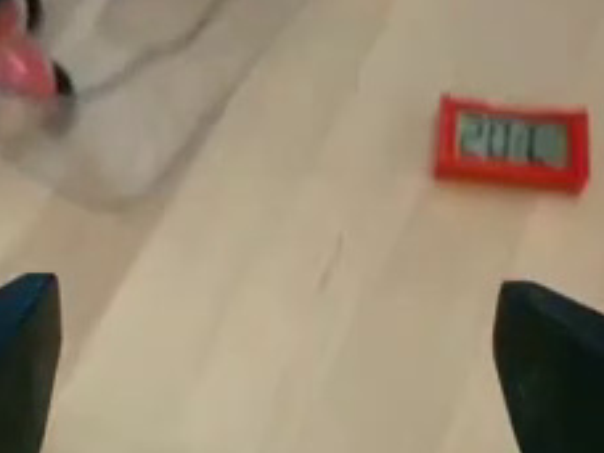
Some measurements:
the red block max extent ... 6.3 centimetres
estimated depth of the red block ... 36.6 centimetres
